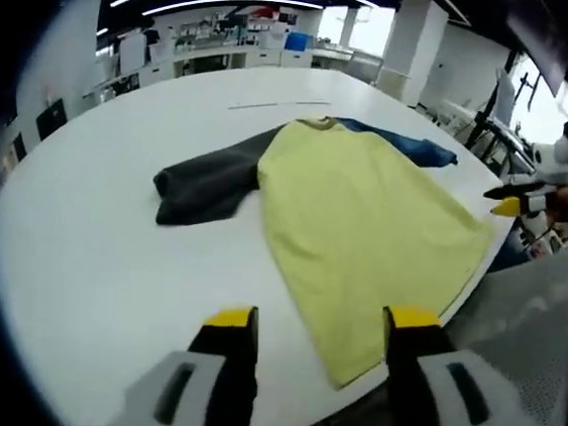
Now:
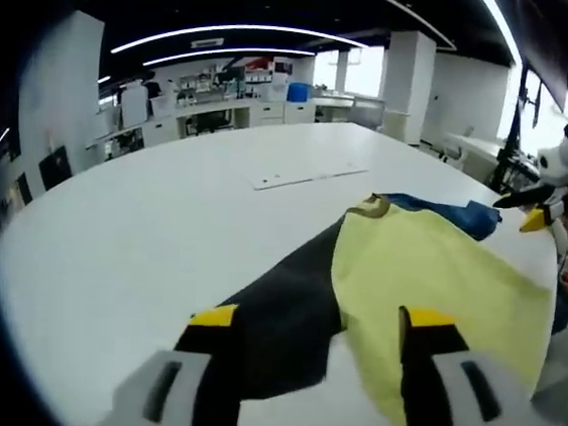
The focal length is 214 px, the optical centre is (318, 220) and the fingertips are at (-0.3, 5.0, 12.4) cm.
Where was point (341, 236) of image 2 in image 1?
[281, 133]
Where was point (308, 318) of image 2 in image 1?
[231, 172]
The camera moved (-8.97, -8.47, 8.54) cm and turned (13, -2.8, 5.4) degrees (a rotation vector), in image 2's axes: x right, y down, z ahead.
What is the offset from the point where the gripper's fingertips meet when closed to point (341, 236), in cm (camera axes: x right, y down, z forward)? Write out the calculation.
Match in image 1: (281, 133)
Lens distortion: small
Corrected for the turn = (281, 133) rotated by (-13, 2.8, -5.4) degrees = (288, 189)
Parallax in x = 288 − 341 = -53 px
Pixels from centre = 288 − 318 = -30 px
Depth = (focal length × move right − pixels from centre × move ahead) / parallax = (214 × (-8.97) − (-30) × 8.54) / (-53) = (-1919.58 − (-256.2)) / (-53) = -1663.38 / (-53) = 31.4 cm
Right of the camera = (x − centre x) × depth / focal length = (341 − 318) × 31.4 / 214 = 3.4 cm
Down from the camera = (y − centre y) × depth / focal length = (236 − 220) × 31.4 / 214 = 2.3 cm
Offset = (right, down, depth) − fingertips = (3.4, 2.3, 31.4) − (-0.3, 5.0, 12.4) = (3.7, -2.7, 19.0) cm
Between the fingers? no
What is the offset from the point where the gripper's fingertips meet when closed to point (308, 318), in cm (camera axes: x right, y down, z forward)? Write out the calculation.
Match in image 1: (231, 172)
Lens distortion: too large to triangulate
Depth by eye ≈ 19.0 cm
Right of the camera ≈ -1.0 cm
Down from the camera ≈ 9.4 cm
Offset = (right, down, depth) − fingertips = (-1.0, 9.4, 19.0) − (-0.3, 5.0, 12.4) = (-0.7, 4.4, 6.6) cm
Between the fingers? no
